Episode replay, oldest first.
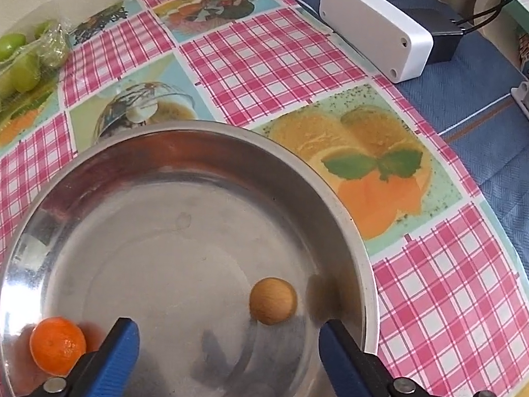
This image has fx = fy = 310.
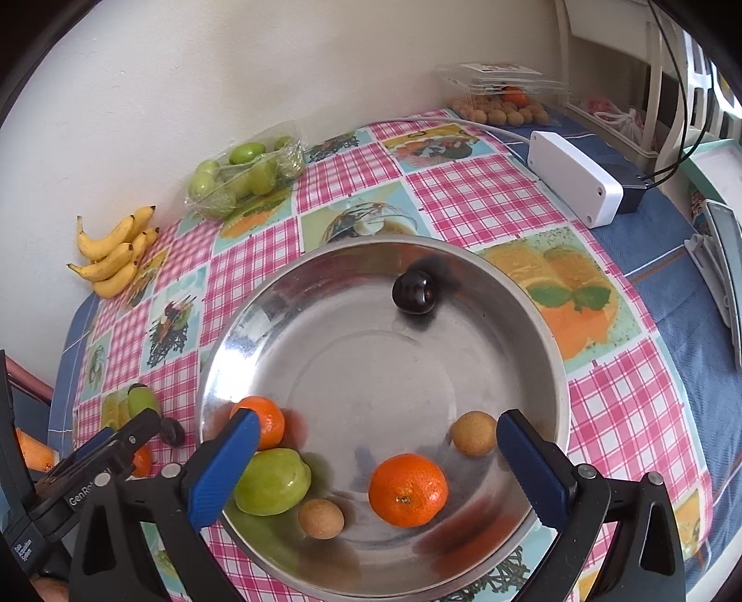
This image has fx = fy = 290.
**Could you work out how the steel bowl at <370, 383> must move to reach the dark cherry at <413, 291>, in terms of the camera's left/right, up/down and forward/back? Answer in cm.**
Right 2.8 centimetres, up 6.0 centimetres and back 0.2 centimetres

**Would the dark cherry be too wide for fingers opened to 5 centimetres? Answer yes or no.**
No

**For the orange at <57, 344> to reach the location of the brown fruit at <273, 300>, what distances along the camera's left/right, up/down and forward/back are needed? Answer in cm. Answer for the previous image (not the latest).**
Right 12.4 centimetres, up 3.1 centimetres and back 0.1 centimetres

